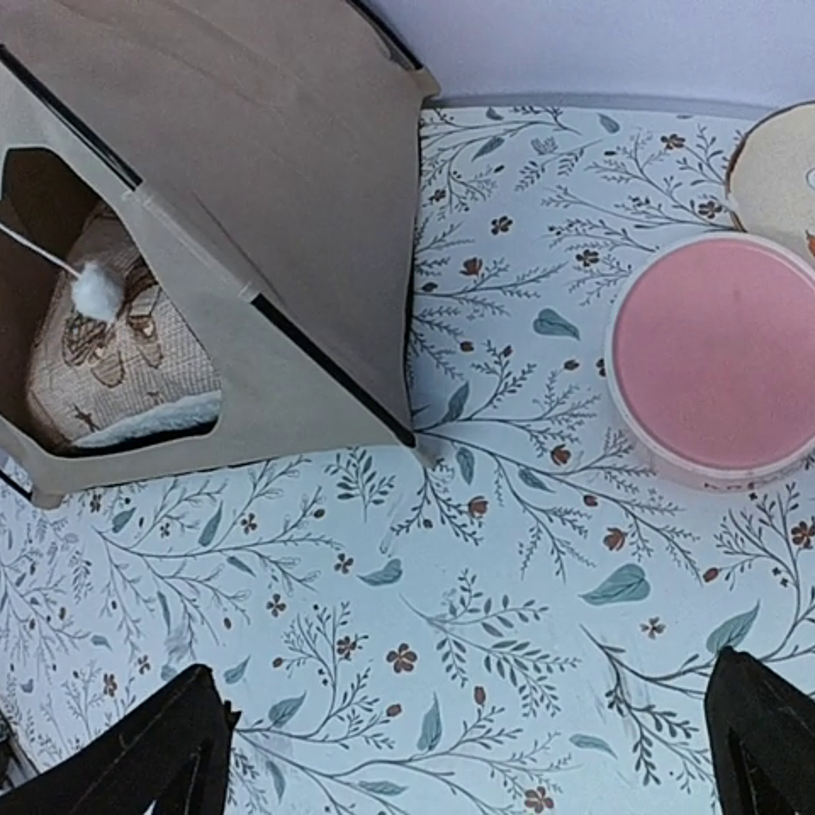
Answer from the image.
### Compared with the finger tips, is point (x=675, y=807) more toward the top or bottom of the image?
Bottom

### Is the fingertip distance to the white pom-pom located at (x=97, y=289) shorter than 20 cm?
No

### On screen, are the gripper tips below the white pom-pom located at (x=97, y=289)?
Yes

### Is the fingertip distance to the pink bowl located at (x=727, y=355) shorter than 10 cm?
No

